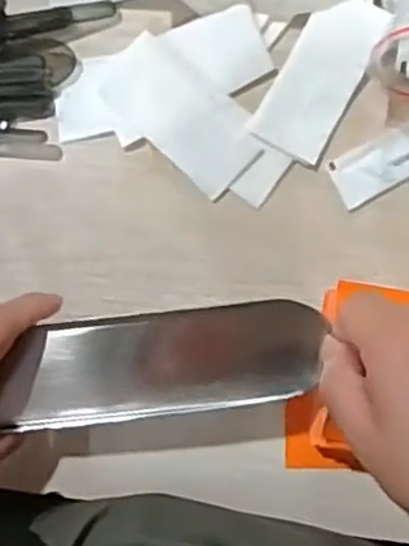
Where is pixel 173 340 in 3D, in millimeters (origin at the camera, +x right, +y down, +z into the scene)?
(-17, 39, 426)

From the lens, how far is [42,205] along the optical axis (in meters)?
0.432

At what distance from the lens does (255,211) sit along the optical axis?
0.436 m

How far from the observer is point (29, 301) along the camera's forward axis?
373mm

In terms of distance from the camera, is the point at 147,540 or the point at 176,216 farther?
the point at 176,216

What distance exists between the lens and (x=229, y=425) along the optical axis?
44.1 cm

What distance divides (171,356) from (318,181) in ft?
0.430

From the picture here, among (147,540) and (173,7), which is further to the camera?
(173,7)

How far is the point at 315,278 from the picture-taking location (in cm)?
43.2

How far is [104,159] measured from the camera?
0.434 m

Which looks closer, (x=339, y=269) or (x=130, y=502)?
(x=130, y=502)

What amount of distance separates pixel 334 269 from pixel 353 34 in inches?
5.17

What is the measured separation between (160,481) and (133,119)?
205 mm

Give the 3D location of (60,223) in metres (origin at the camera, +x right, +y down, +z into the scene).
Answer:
(-0.083, -0.029, 0.432)

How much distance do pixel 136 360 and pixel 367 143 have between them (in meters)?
0.182

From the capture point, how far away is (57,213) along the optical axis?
432mm

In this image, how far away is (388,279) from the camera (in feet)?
1.435

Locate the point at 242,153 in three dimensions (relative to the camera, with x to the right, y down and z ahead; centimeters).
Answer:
(2.2, -6.9, 43.6)

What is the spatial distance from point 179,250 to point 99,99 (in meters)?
0.098

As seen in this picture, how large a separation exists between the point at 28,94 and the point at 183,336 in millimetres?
166

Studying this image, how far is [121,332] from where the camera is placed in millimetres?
418
